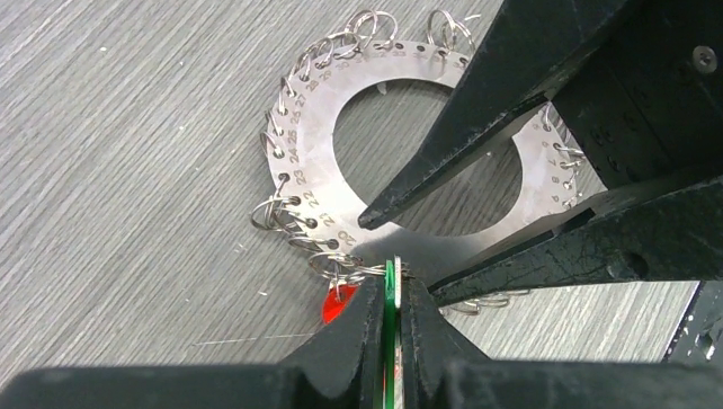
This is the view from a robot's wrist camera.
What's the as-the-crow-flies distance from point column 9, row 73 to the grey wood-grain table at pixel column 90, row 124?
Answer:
43 mm
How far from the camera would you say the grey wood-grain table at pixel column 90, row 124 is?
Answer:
228 mm
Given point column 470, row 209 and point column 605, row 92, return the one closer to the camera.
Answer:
point column 605, row 92
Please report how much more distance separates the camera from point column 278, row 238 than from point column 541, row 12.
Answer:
126 mm
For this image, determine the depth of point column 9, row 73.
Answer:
231 mm
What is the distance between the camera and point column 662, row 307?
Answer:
229 mm
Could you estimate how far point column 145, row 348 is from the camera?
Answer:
206 mm
